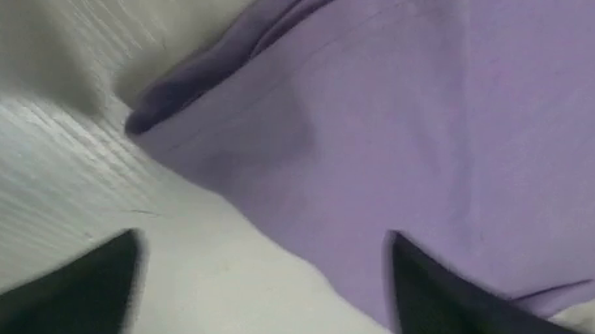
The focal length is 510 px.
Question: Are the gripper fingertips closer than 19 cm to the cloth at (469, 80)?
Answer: yep

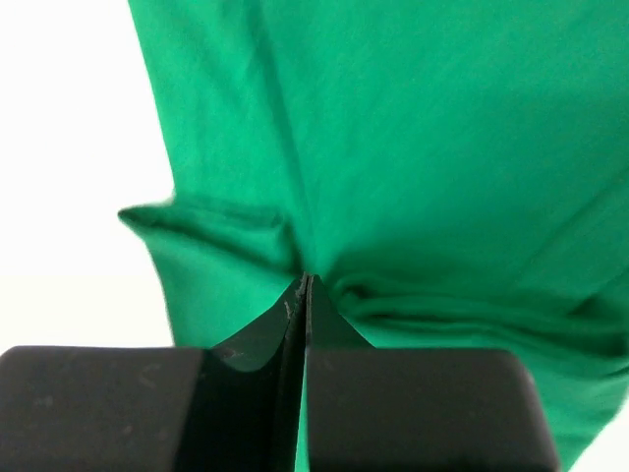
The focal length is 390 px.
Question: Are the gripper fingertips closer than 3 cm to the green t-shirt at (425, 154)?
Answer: nope

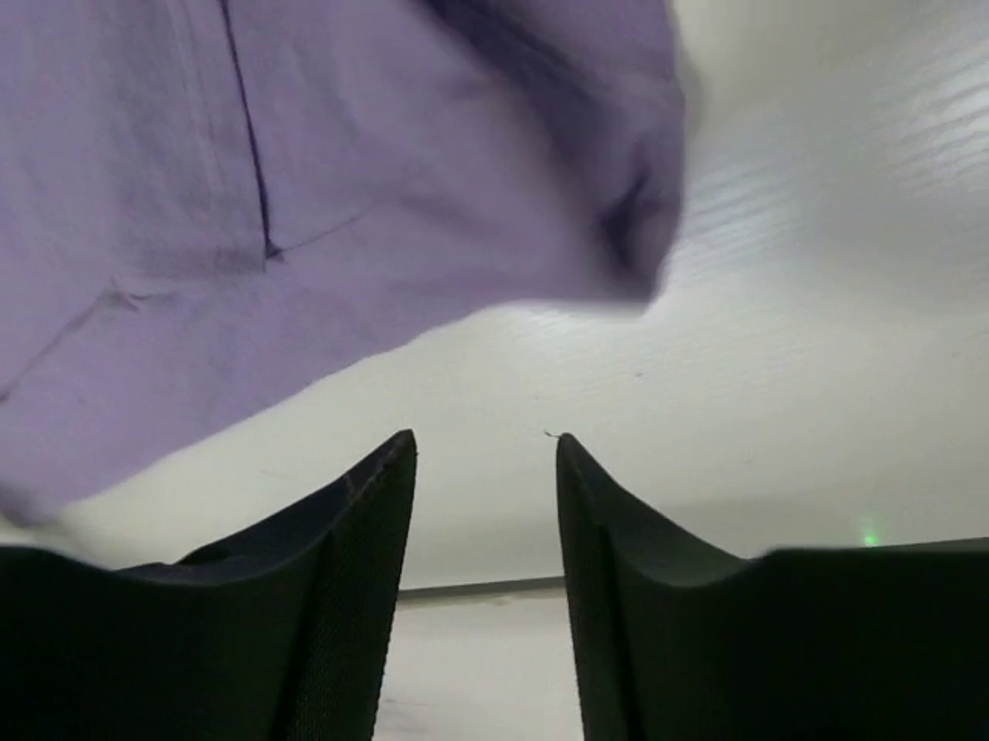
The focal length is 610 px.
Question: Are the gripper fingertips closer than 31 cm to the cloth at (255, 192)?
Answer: yep

